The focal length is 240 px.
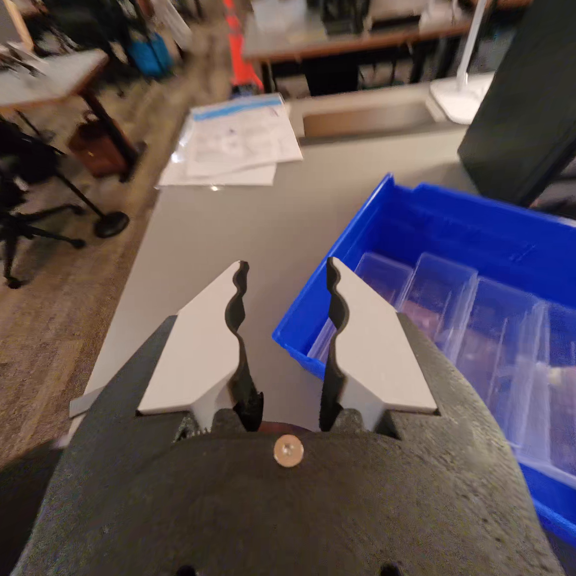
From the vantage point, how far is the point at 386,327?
86 mm

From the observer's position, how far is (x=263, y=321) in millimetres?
292

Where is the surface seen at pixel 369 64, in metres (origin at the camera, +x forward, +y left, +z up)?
(1.398, -0.471, 1.295)

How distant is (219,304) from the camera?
0.321ft

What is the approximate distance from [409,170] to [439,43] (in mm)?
1592

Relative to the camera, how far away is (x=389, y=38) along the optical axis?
1.245m

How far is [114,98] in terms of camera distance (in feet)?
9.565

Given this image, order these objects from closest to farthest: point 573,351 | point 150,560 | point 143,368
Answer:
point 150,560 < point 143,368 < point 573,351

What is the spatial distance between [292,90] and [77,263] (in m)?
2.542

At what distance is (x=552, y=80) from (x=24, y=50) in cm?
282.0

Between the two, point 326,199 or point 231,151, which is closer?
point 326,199

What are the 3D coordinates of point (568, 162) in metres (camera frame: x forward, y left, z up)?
(0.244, -0.283, 0.127)

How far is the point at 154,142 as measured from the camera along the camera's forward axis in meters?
2.286

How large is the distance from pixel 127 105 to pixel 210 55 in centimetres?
144.4

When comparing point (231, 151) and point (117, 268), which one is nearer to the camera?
point (231, 151)

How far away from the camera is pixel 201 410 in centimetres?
6.4

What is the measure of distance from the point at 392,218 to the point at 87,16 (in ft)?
13.229

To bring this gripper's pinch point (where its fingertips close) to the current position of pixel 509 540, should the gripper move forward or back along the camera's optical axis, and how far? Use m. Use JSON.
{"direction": "back", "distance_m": 0.111}

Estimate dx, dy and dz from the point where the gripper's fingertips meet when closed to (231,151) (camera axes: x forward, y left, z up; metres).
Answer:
(0.329, 0.112, 0.255)

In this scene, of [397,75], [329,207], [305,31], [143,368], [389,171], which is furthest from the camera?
[397,75]

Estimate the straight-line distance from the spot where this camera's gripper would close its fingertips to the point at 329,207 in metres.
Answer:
0.260

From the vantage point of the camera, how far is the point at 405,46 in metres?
1.322

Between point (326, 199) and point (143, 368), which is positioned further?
point (326, 199)

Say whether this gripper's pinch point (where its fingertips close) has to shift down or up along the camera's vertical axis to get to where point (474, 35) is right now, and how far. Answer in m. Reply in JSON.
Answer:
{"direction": "up", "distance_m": 0.452}

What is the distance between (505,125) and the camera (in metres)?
0.299

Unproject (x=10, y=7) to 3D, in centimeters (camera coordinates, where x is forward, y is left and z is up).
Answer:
(152.8, 175.6, 177.3)

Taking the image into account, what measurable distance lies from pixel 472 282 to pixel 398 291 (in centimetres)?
7.0
